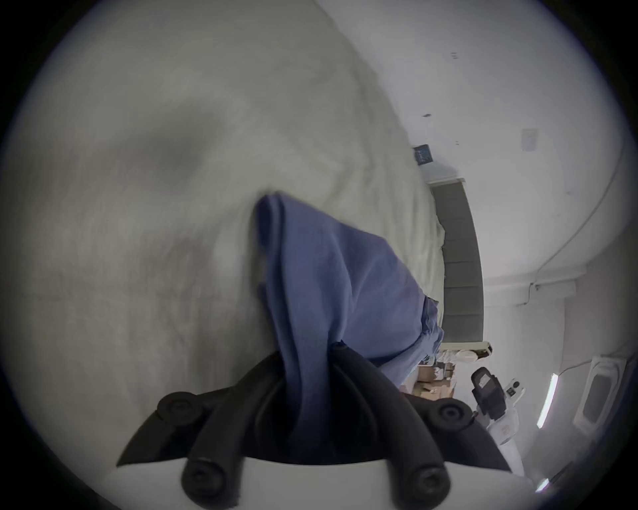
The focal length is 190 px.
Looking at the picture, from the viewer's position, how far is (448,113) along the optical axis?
0.716 m

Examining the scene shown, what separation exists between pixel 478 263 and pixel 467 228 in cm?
24.5

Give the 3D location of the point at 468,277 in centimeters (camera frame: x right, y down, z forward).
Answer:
(89.4, 13.0, 89.8)

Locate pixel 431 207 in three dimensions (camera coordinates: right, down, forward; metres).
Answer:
(0.599, -0.262, 0.877)

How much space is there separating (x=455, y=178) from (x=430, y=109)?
62.0 cm

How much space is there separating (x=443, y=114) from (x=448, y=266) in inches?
36.98

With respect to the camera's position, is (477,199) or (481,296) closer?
(481,296)

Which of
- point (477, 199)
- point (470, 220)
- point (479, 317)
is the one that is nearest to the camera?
point (479, 317)

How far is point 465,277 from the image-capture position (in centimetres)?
91.2

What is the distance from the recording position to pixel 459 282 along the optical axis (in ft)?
3.035

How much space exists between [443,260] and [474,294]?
0.961 feet

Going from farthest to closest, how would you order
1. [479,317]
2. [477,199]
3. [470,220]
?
[477,199], [470,220], [479,317]

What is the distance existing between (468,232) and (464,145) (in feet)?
2.003

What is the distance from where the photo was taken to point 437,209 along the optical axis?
1.151m

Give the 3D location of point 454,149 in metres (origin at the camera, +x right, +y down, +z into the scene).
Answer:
(0.932, -0.739, 0.947)

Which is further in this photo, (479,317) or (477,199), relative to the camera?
(477,199)

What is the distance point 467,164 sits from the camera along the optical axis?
40.19 inches

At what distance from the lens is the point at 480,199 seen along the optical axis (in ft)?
4.292

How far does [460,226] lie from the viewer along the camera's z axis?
101.6 centimetres

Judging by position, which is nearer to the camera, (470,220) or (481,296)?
(481,296)

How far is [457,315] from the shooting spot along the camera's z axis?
0.870 metres

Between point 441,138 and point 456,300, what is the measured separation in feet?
3.399

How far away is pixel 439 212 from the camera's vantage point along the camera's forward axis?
1135 mm
